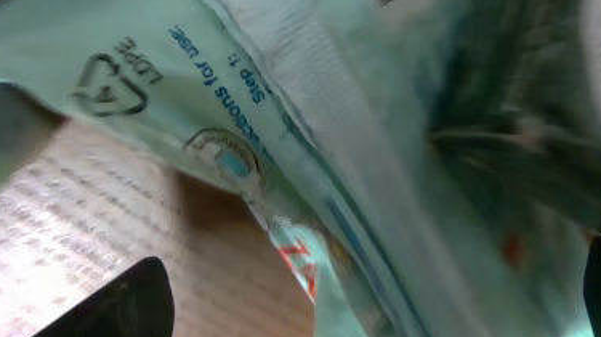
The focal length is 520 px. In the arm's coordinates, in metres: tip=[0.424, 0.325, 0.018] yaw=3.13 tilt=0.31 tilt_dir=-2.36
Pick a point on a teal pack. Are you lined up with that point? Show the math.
Teal pack: at (196, 56)
Where the gripper would land: (363, 295)
Error right in the picture: about -0.027 m
Error up in the picture: about 0.044 m
Picture right, in the arm's axes = (cos(yaw), sin(yaw)) = (cos(3.13), sin(3.13)) = (-1.000, 0.012)
Picture up, in the arm's axes = (-sin(yaw), cos(yaw)) = (-0.012, -1.000)
Move = error right * picture right + error up * picture up = -0.027 * (-1.000, 0.012) + 0.044 * (-0.012, -1.000) = (0.026, -0.044) m
New position = tip + move = (0.424, 0.325) + (0.026, -0.044) = (0.450, 0.281) m
Distance to move = sqrt(0.026^2 + (-0.044)^2) = 0.051 m
Lined up (within 0.02 m)? 0.051 >= 0.02, so no
